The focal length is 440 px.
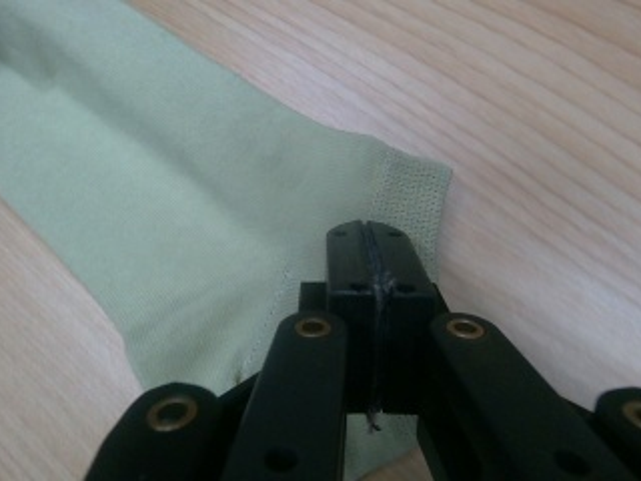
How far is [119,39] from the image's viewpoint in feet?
0.457

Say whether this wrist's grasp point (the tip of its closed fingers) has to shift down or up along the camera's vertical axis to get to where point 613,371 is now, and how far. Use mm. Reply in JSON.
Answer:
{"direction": "down", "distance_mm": 25}

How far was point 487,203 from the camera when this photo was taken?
0.118 metres

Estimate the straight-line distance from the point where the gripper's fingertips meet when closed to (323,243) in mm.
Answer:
17

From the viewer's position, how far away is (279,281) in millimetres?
97

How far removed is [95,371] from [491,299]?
0.105 metres

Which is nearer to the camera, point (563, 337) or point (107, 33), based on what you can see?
point (563, 337)

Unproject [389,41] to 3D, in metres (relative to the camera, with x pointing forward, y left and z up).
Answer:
(0.136, -0.022, 0.062)

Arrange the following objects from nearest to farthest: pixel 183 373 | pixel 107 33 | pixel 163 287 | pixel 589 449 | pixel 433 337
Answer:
pixel 589 449
pixel 433 337
pixel 183 373
pixel 163 287
pixel 107 33

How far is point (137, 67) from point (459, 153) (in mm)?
102

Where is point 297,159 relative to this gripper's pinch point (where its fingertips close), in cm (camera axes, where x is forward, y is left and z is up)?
(1.3, 1.5, 3.0)

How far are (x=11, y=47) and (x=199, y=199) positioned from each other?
0.084 meters

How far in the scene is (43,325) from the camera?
118mm

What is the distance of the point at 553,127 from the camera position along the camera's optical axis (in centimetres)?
12.3

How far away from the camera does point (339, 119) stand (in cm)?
12.9

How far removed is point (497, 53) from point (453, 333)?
10.0cm

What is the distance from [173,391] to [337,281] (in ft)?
0.105

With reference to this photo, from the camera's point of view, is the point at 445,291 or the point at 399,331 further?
the point at 445,291

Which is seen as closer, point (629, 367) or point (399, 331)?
point (399, 331)

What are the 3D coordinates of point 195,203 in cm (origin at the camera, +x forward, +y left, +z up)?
(12.5, 3.6, 1.1)

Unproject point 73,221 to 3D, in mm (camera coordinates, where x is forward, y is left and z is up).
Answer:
(125, 72, 5)

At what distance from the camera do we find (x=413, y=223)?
0.350 feet

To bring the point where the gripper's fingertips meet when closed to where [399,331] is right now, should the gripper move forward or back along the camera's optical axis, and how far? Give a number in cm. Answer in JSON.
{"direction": "back", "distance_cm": 3.7}

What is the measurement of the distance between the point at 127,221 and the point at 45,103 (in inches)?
2.03

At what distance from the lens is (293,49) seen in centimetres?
13.8

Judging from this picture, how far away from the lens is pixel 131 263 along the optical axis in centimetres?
12.0

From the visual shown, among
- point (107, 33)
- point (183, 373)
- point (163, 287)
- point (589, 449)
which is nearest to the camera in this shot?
point (589, 449)
